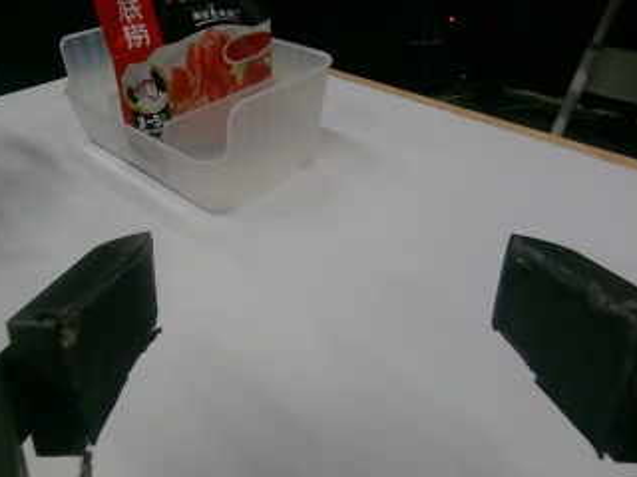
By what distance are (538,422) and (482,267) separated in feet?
0.361

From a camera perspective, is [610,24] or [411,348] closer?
[411,348]

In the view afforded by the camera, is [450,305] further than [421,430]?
Yes

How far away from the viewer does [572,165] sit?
41.2cm

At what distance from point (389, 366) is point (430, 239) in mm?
117

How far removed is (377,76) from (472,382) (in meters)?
1.622

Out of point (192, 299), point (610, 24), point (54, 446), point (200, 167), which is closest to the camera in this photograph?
point (54, 446)

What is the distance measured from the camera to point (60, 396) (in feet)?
0.202

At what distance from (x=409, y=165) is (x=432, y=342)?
19.5 centimetres

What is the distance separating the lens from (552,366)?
0.083m

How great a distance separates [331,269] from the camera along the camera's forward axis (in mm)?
298

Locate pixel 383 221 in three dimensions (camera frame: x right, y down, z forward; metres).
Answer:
(0.049, -0.013, 0.340)

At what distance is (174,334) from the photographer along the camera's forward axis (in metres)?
0.250

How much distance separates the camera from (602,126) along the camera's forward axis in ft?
6.096

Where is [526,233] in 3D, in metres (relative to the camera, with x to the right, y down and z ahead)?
(0.154, -0.004, 0.336)

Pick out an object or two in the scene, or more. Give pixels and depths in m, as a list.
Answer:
- tub wall (259, 128): 0.309 m

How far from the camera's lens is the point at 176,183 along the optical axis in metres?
0.340

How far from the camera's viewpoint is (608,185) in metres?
0.389
